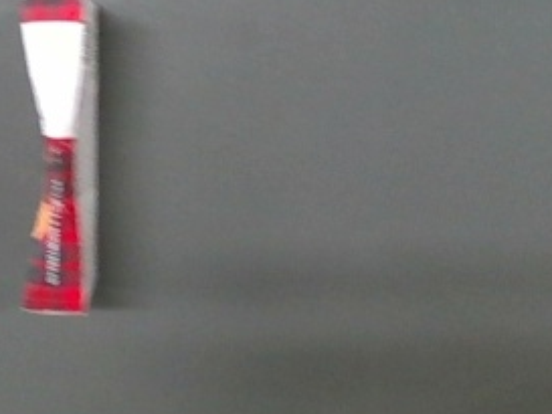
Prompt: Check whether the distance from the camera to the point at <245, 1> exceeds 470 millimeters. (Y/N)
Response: Y.

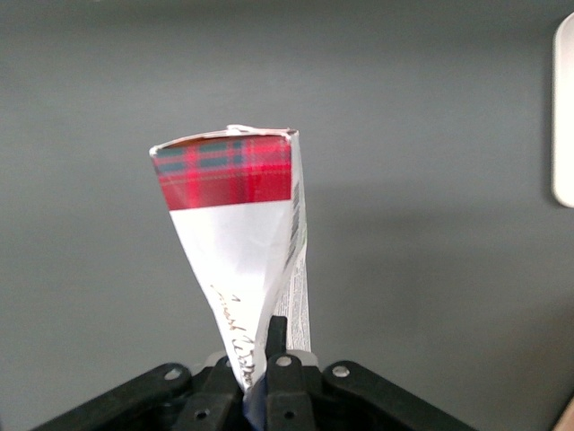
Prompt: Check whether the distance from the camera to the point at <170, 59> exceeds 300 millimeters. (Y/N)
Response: Y.

